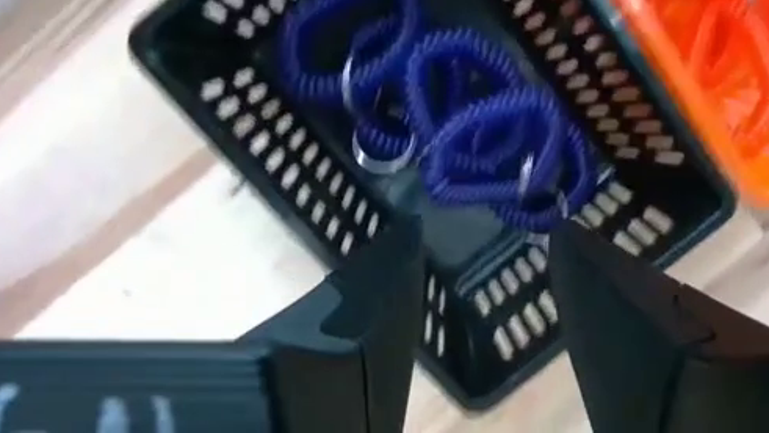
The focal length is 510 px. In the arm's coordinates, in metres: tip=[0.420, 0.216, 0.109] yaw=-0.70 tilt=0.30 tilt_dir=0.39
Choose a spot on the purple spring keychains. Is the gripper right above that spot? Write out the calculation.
Purple spring keychains: at (486, 137)
Going straight down, the gripper lands at: (453, 196)
Offset right in the picture ≈ 0.012 m
Offset up in the picture ≈ 0.020 m
Picture right, in the arm's axes = (cos(yaw), sin(yaw)) = (cos(-0.70), sin(-0.70)) = (0.765, -0.644)
Picture up, in the arm's axes = (-sin(yaw), cos(yaw)) = (0.644, 0.765)
Move = offset right × picture right + offset up × picture up = 0.012 × (0.765, -0.644) + 0.020 × (0.644, 0.765) = (0.022, 0.008) m
Target = tip + move = (0.420, 0.216) + (0.022, 0.008) = (0.442, 0.224) m
Distance to move = √(0.022² + 0.008²) = 0.023 m
Lined up (within 0.02 m)? 0.023 ≥ 0.02, so no
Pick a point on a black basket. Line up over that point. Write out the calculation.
Black basket: at (282, 207)
Going straight down, the gripper lands at: (453, 196)
Offset right in the picture ≈ -0.052 m
Offset up in the picture ≈ 0.002 m
Picture right, in the arm's axes = (cos(yaw), sin(yaw)) = (cos(-0.70), sin(-0.70)) = (0.765, -0.644)
Picture up, in the arm's axes = (-sin(yaw), cos(yaw)) = (0.644, 0.765)
Move = offset right × picture right + offset up × picture up = -0.052 × (0.765, -0.644) + 0.002 × (0.644, 0.765) = (-0.038, 0.035) m
Target = tip + move = (0.420, 0.216) + (-0.038, 0.035) = (0.382, 0.251) m
Distance to move = √((-0.038)² + 0.035²) = 0.052 m
Lined up before the move (within 0.02 m)? 0.052 ≥ 0.02, so no
